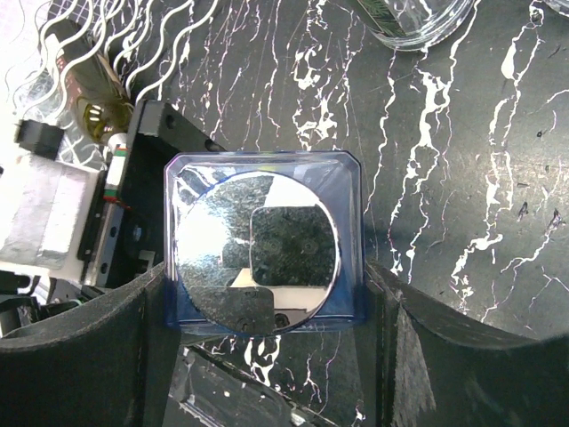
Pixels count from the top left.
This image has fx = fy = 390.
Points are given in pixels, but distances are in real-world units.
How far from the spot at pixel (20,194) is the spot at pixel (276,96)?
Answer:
0.298 m
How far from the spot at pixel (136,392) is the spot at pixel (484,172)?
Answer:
0.291 m
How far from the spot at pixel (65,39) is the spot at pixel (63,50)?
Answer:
0.019 m
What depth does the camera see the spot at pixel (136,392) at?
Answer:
0.093 m
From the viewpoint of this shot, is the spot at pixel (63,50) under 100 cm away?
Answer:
Yep
